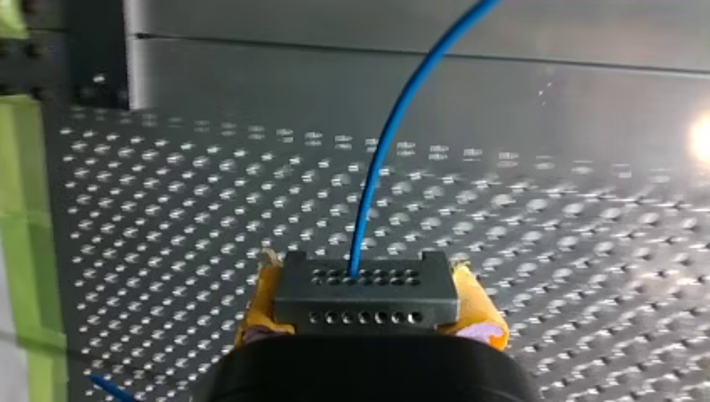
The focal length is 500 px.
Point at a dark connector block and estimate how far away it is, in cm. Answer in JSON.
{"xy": [397, 300], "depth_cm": 10.9}
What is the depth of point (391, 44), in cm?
29.5
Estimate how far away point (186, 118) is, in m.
0.342
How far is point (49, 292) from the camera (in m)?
0.413
